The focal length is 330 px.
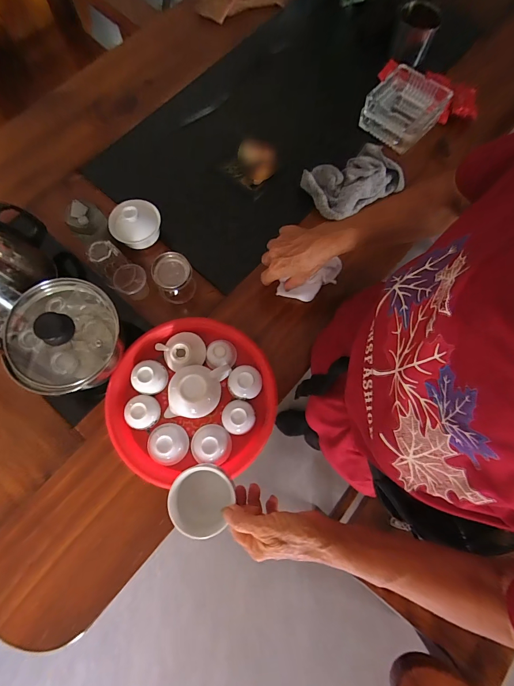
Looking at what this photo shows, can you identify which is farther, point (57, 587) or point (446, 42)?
point (446, 42)

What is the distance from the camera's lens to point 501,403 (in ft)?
0.706

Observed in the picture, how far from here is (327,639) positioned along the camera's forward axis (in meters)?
1.080

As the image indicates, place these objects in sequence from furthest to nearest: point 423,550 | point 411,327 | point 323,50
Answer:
point 323,50, point 423,550, point 411,327

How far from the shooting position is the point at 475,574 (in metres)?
0.315

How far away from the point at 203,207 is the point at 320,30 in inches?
22.80

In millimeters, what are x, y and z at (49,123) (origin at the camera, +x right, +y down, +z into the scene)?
(-419, -442, 662)

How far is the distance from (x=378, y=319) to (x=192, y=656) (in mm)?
1256

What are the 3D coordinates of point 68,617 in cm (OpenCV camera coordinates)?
(-26.0, 37.8, 45.2)

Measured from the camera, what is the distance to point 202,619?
103.9cm

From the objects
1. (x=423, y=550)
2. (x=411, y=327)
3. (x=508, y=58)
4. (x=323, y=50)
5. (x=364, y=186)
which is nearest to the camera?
(x=411, y=327)

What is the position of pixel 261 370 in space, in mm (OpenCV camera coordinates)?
(8, 45, 526)

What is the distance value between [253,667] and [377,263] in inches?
50.29

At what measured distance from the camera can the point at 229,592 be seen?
1.068m

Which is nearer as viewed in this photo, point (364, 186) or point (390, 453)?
point (390, 453)

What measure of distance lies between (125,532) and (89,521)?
0.054m

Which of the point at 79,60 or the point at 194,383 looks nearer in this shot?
the point at 194,383

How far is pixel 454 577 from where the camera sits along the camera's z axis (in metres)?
0.314

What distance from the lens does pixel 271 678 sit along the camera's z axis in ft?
3.443

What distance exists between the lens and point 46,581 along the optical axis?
17.90 inches

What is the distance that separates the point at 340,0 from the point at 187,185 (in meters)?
0.634

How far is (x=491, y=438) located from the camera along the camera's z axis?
0.224 meters

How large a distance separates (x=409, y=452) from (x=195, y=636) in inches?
45.45
